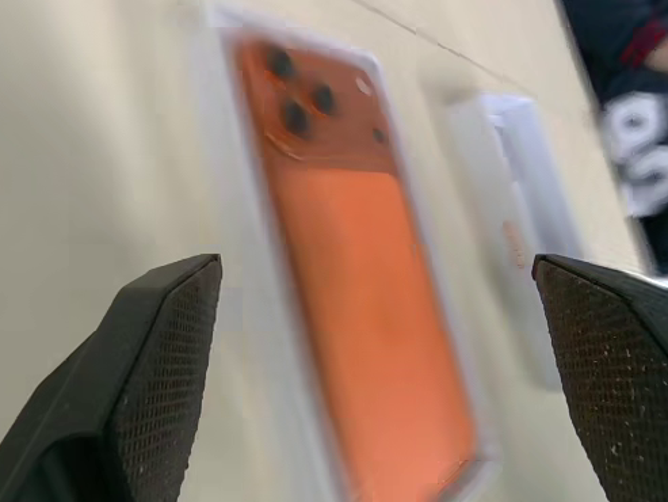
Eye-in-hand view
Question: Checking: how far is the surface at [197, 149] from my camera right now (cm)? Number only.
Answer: 16.6

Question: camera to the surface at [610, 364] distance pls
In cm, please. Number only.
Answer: 7.8

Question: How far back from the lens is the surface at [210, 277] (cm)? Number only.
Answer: 10.1

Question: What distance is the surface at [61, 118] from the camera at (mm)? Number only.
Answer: 137

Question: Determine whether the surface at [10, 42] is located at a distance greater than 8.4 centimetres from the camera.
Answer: Yes

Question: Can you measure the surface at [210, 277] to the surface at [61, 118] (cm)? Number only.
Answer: 7.2

